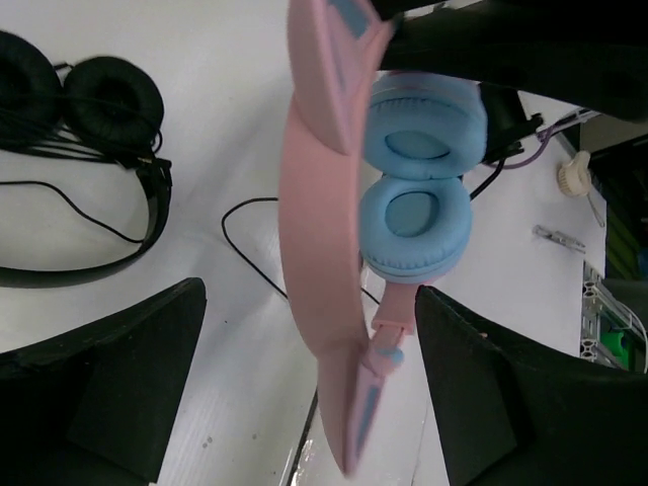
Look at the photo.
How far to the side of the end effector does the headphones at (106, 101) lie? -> Left: 15.0 cm
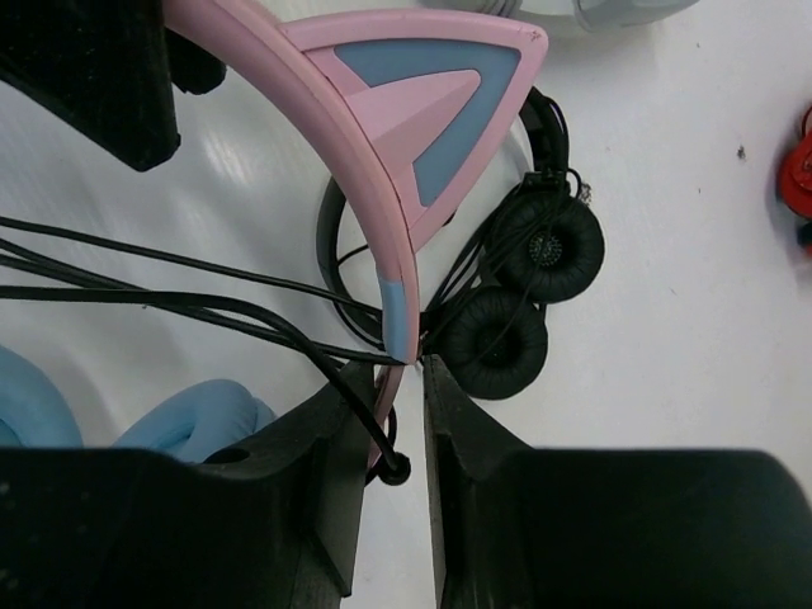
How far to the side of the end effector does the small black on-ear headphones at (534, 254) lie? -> Right: 7.5 cm
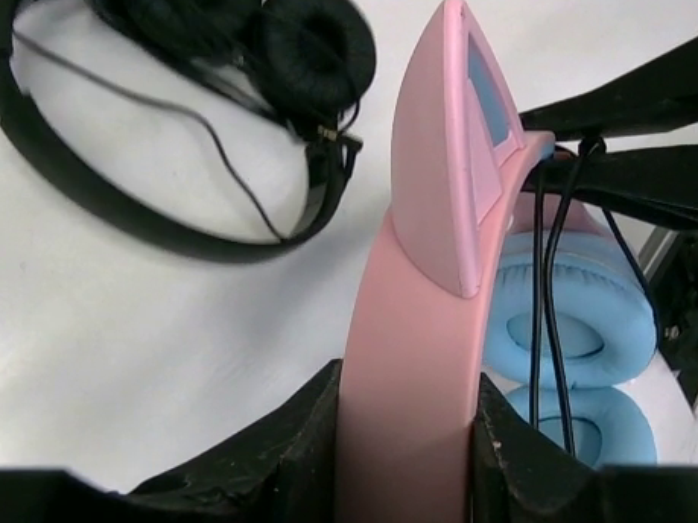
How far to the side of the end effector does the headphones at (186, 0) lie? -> Left: 10.7 cm
